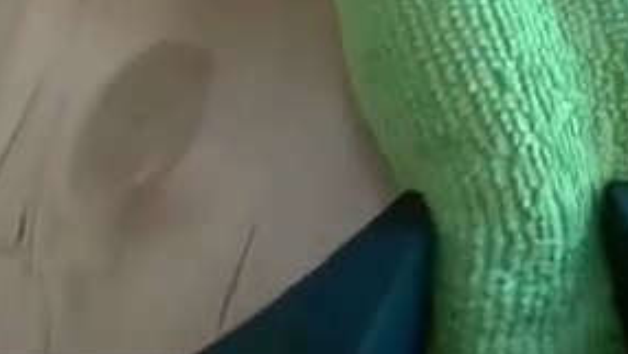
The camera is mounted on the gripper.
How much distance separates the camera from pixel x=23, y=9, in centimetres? about 11.7 cm
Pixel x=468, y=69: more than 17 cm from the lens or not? no
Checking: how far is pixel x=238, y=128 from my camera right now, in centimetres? about 11.2 cm
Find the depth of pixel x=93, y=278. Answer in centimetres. about 10.7 cm
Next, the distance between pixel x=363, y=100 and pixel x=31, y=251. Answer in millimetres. about 50 mm
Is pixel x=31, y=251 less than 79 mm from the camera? no
